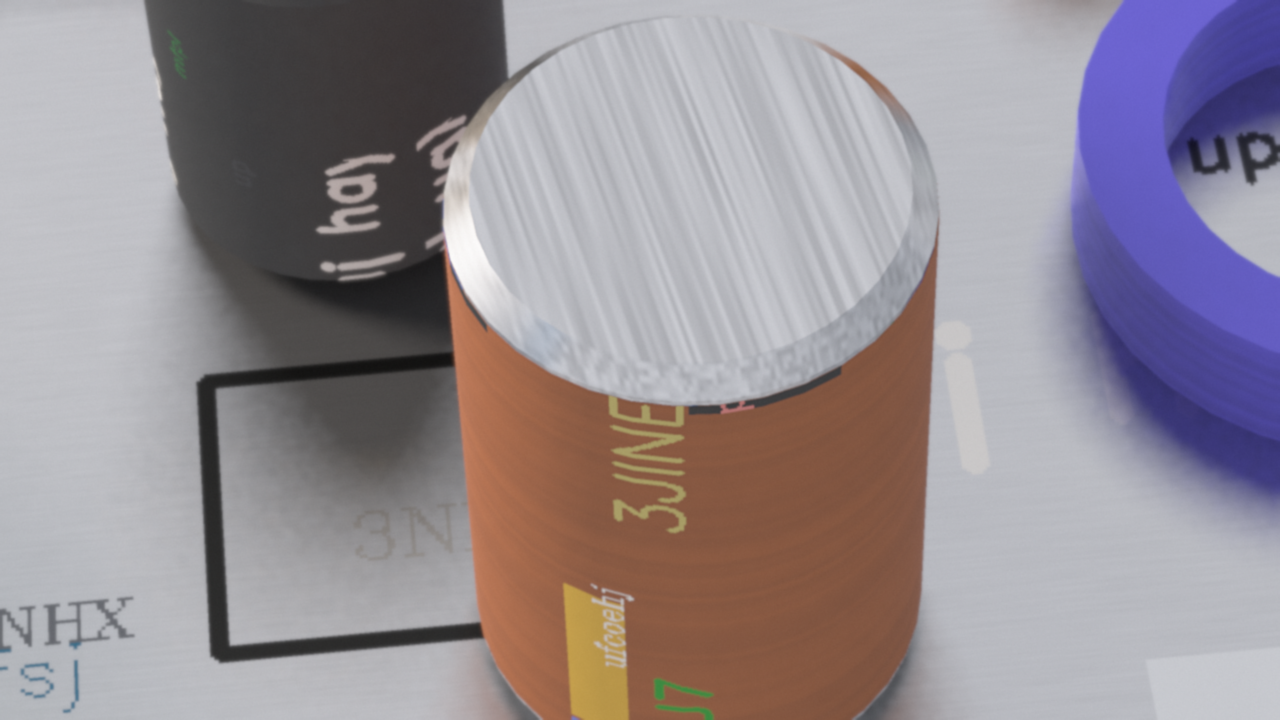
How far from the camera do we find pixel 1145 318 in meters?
0.79

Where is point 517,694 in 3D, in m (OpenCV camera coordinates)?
(-0.020, 0.055, 0.758)

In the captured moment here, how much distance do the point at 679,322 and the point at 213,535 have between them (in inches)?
5.59

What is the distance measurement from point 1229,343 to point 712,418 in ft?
0.46

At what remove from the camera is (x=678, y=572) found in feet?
2.31

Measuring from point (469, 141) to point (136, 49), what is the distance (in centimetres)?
17.1

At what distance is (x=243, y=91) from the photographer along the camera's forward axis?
772 mm

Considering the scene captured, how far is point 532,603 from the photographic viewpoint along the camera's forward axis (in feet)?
2.39

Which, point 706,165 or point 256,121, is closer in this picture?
point 706,165

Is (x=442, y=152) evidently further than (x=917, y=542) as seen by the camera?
Yes

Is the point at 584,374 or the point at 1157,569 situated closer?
the point at 584,374

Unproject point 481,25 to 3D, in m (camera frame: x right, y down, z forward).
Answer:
(-0.027, -0.057, 0.782)

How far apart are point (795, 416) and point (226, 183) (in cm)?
15.8

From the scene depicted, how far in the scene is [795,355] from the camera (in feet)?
2.20

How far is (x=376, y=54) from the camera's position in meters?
0.76

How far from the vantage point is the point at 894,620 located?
0.75m

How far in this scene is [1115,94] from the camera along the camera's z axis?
2.650 feet
